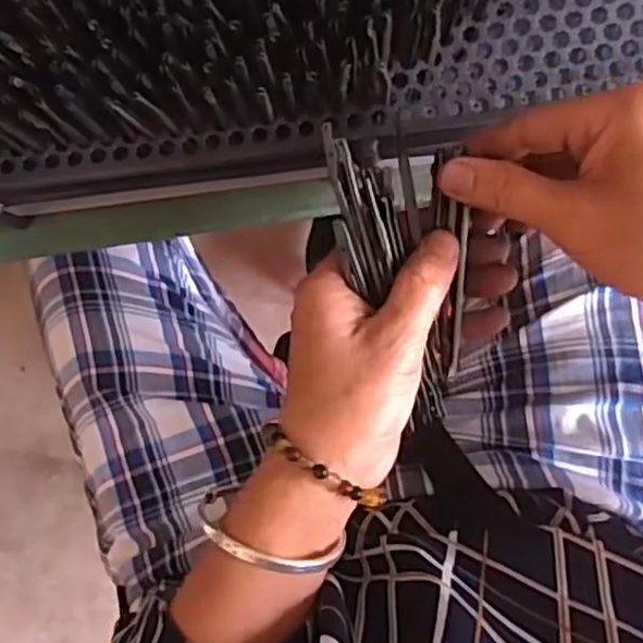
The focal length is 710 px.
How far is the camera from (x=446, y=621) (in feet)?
0.947

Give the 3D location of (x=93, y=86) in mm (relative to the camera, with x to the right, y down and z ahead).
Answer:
(-105, -108, 311)

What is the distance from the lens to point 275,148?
349mm

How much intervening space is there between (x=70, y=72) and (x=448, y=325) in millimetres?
206

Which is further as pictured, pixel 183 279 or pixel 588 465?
pixel 183 279

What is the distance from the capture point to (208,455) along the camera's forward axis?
18.71 inches

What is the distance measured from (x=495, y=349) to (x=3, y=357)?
0.842 m

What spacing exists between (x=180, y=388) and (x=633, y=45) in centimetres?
34.7

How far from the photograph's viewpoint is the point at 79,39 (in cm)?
30.4

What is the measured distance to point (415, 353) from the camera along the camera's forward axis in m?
0.294

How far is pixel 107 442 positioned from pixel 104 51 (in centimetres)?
28.1

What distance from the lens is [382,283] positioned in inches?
11.97

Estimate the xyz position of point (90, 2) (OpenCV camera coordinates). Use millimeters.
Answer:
(-104, -143, 303)

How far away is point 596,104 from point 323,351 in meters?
0.140

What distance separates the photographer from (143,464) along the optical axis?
48.4 cm

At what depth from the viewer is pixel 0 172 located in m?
0.350

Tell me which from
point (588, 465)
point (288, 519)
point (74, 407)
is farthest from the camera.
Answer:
point (74, 407)

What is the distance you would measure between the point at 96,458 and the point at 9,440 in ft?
2.197

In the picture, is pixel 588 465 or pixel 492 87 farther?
pixel 588 465

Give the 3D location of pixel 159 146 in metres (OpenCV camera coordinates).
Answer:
(-0.082, -0.088, 0.346)

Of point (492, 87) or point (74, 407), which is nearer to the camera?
point (492, 87)

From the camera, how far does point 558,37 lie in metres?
0.339

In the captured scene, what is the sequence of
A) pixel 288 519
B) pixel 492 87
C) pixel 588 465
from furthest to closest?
pixel 588 465 → pixel 492 87 → pixel 288 519
